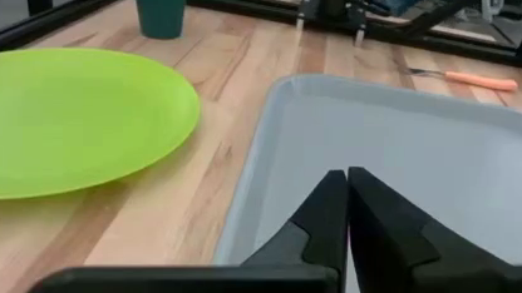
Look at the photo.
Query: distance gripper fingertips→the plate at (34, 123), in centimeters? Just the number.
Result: 34.8
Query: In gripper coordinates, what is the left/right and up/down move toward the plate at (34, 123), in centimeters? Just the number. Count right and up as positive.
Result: (-25.0, -7.1)
